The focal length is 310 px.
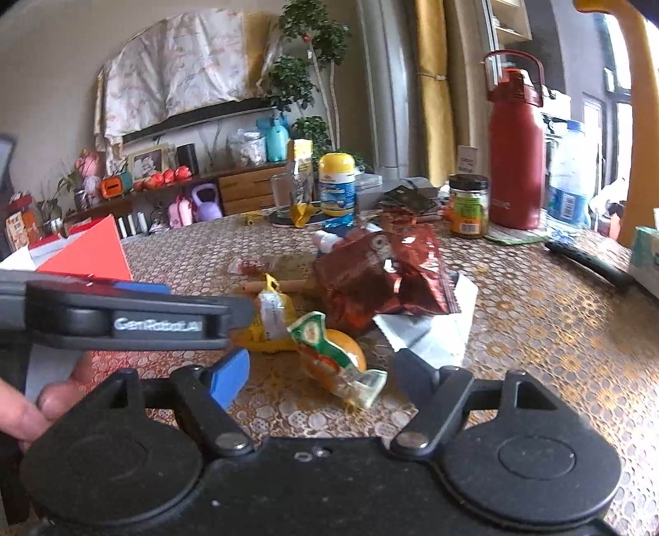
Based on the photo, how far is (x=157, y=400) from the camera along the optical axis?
8.0cm

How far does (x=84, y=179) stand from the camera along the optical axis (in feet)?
5.06

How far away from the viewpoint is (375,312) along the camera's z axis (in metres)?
0.19

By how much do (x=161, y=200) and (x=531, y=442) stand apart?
205.1cm

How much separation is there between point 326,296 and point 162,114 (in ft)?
6.29

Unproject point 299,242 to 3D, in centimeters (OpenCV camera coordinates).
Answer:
(-3.7, -5.6, 44.8)

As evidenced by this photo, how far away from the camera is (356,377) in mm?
166

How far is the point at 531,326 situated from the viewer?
22.3cm

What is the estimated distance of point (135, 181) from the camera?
65.62 inches

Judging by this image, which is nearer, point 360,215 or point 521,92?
point 521,92

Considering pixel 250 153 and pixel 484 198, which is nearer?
pixel 484 198

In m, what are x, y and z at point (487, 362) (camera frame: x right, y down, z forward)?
(0.120, 0.060, 0.198)

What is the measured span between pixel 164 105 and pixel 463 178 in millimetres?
1822

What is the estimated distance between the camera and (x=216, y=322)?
14.8cm

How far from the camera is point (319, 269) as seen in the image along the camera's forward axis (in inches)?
9.10

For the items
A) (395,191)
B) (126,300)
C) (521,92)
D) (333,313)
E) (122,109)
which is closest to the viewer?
(126,300)

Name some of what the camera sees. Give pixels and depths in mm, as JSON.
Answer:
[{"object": "jar", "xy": [468, 206], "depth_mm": 380}, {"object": "yellow packet", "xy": [272, 318], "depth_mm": 228}, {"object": "green-and-orange snack packet", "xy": [338, 363], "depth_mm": 168}]

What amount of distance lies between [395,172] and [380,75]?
55.6 centimetres
